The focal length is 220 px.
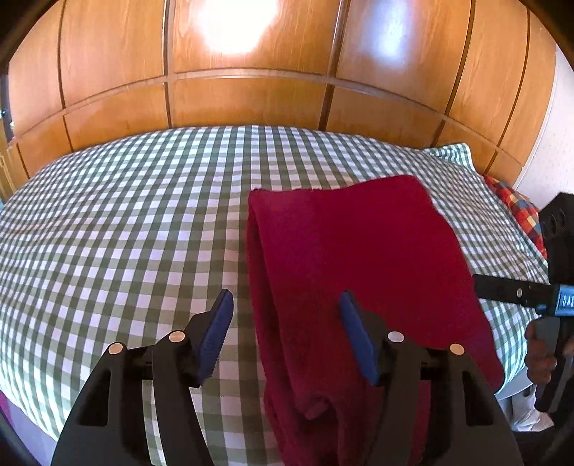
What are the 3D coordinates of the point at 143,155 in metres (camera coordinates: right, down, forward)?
(-0.304, -0.178, 0.363)

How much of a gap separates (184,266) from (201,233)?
5.1 centimetres

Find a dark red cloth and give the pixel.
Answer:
[359,258]

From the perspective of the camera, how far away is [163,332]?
16.8 centimetres

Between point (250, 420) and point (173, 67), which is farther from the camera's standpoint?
point (173, 67)

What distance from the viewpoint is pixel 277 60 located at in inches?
15.05

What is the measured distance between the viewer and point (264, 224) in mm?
176

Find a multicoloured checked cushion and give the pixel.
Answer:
(516, 208)

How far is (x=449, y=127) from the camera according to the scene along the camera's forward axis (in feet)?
1.714

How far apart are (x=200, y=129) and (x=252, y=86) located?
0.526 feet

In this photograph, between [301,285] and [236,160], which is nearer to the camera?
[301,285]

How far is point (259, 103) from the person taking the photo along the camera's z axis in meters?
0.459

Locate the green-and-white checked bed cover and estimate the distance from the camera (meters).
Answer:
(125, 215), 0.260 meters

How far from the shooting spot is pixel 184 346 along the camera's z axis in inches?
2.61

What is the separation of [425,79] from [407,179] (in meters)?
0.479

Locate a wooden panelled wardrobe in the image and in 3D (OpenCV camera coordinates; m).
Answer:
(250, 97), at (-0.092, -0.345, 0.445)

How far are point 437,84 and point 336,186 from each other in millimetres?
530

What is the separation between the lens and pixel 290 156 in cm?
38.5

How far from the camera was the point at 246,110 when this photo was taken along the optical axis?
0.469 meters

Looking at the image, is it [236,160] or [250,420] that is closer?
[250,420]

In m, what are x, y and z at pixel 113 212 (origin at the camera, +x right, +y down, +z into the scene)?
(-0.269, -0.043, 0.259)
